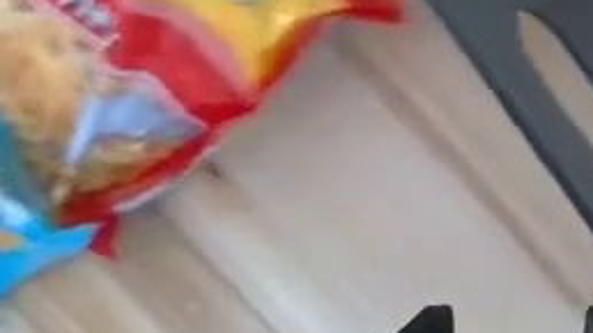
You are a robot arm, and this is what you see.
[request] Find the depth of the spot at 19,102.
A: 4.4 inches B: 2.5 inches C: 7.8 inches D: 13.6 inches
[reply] C: 7.8 inches
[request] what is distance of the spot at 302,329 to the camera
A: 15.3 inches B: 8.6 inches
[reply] B: 8.6 inches
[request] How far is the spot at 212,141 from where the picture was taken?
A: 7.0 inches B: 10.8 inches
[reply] A: 7.0 inches
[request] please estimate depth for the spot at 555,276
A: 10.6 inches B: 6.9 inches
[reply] B: 6.9 inches
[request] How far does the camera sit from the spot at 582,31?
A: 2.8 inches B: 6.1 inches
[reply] B: 6.1 inches
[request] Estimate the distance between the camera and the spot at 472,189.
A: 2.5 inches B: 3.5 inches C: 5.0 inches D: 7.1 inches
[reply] D: 7.1 inches
